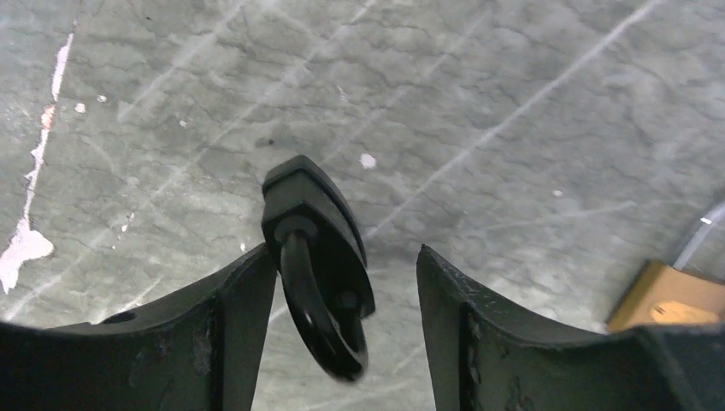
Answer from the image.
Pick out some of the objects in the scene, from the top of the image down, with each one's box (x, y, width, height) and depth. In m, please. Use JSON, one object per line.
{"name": "brass padlock", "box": [607, 201, 118, 131], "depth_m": 0.202}
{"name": "black plastic handle", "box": [280, 230, 88, 153], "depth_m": 0.092}

